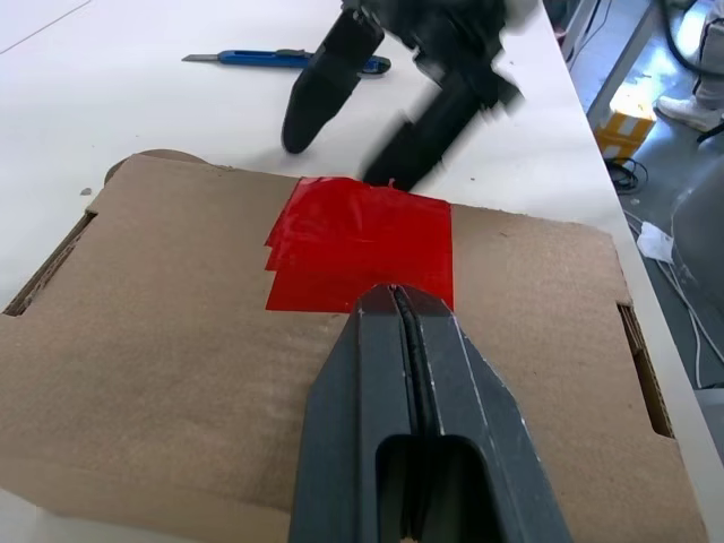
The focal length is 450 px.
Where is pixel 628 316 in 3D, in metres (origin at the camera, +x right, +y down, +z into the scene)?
(0.071, 0.011, 0.118)

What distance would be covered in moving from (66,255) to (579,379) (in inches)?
5.23

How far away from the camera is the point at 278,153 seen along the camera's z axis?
0.845 feet

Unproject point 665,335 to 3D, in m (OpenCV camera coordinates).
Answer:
(0.137, 0.028, 0.197)

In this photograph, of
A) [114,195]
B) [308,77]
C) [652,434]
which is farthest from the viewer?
[308,77]

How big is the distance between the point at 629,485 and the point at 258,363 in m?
0.08

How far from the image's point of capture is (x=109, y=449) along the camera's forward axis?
0.273 feet

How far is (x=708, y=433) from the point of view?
0.552 feet

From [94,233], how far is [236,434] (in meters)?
0.07

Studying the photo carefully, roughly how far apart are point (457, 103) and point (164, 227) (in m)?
0.11

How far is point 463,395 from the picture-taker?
0.205 feet

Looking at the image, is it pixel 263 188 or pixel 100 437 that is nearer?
pixel 100 437

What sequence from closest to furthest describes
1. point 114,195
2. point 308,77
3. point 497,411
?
1. point 497,411
2. point 114,195
3. point 308,77

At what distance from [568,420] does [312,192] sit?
9.3 centimetres

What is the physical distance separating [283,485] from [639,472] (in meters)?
0.07

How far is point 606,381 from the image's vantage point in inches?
4.06

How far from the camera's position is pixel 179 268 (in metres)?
0.12

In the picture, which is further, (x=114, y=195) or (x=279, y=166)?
(x=279, y=166)

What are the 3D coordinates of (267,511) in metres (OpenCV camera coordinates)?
(-0.017, 0.042, 0.078)

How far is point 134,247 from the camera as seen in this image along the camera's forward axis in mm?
120

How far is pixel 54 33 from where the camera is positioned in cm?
33.8

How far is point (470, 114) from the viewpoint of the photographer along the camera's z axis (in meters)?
0.17
